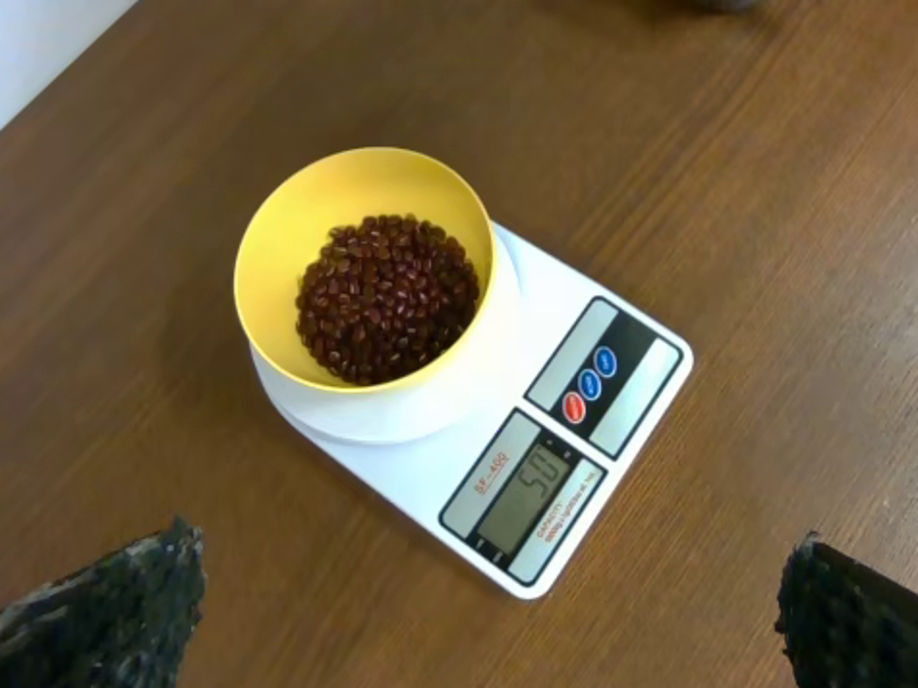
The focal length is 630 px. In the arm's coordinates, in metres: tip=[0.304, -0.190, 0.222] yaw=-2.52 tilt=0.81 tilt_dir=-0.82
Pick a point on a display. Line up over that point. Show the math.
Display: at (530, 497)
Spot straight below the gripper: (557, 574)
Error right in the image ~ -0.012 m
Error up in the image ~ 0.035 m
Image right, in the arm's axes = (cos(yaw), sin(yaw)) = (cos(-2.52), sin(-2.52)) = (-0.813, -0.582)
Image up, in the arm's axes = (-sin(yaw), cos(yaw)) = (0.582, -0.813)
Move = error right * image right + error up * image up = -0.012 * (-0.813, -0.582) + 0.035 * (0.582, -0.813) = (0.030, -0.021) m
Target = tip + move = (0.304, -0.190) + (0.030, -0.021) = (0.334, -0.211) m
Distance to move = sqrt(0.030**2 + (-0.021)**2) = 0.037 m
Lined up before the move (within 0.02 m)? 0.037 >= 0.02, so no
